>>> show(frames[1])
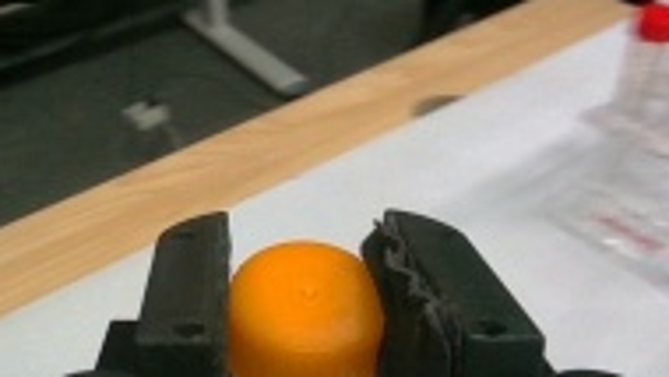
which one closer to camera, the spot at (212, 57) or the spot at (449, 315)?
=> The spot at (449, 315).
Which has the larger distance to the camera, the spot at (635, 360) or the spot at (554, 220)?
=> The spot at (554, 220).
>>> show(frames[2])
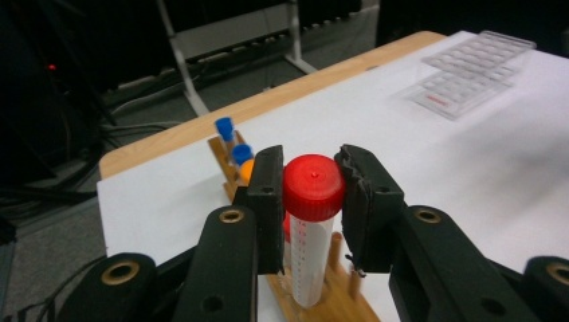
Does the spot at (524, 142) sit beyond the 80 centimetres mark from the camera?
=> No.
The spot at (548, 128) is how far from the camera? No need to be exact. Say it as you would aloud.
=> Forty centimetres.
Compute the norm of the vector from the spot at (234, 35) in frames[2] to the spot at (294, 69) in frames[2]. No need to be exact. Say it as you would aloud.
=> Forty-five centimetres.
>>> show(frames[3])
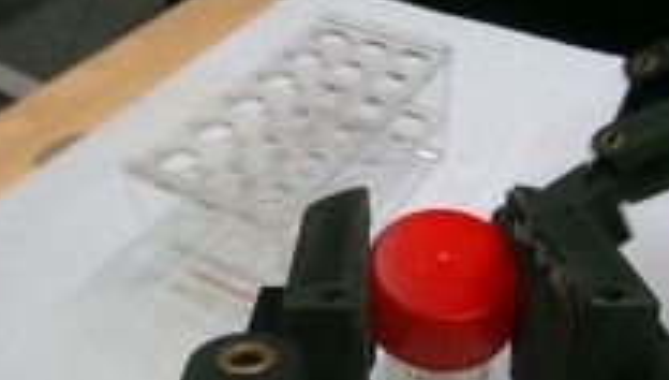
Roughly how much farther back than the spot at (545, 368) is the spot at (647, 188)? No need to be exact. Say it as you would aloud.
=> Eight centimetres.
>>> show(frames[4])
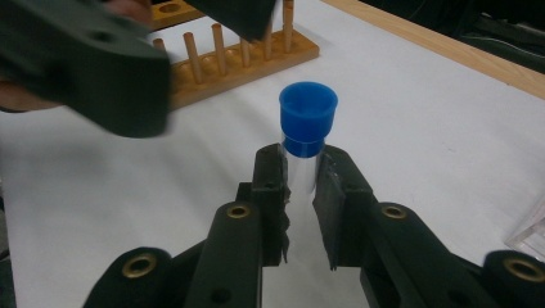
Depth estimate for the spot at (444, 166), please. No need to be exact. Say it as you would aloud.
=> Twenty-five centimetres.
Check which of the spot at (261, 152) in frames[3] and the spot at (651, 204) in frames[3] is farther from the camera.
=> The spot at (651, 204) in frames[3].
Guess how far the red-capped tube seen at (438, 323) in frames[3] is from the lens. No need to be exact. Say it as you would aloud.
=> Nine centimetres.
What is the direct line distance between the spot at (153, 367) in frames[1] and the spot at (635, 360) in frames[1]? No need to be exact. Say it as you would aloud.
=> Thirty-five centimetres.
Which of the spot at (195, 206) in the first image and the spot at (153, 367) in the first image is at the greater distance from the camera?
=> The spot at (195, 206) in the first image.
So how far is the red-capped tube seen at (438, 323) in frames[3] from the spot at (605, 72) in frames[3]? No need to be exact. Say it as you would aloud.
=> Forty-two centimetres.
